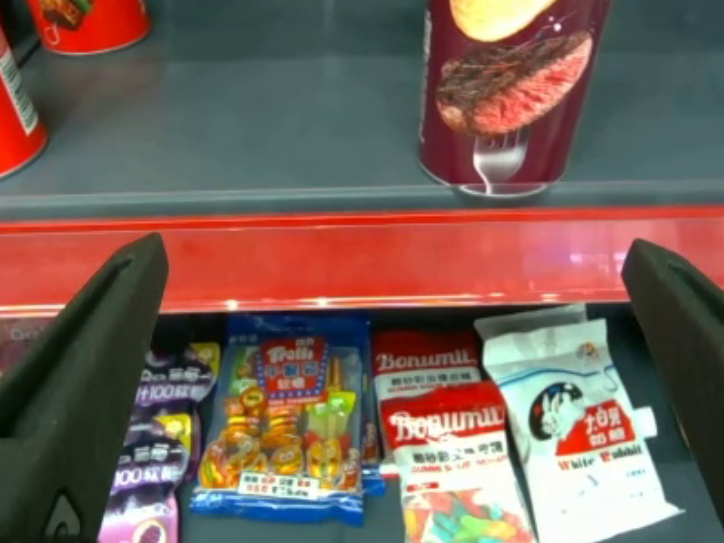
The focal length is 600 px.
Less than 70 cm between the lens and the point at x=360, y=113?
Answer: yes
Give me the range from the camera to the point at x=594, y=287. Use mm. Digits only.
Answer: 247
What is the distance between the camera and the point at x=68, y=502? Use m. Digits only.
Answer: 0.079
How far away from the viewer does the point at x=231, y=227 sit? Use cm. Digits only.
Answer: 24.1
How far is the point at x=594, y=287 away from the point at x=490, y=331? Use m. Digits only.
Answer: 0.430
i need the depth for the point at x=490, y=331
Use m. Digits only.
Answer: 0.670
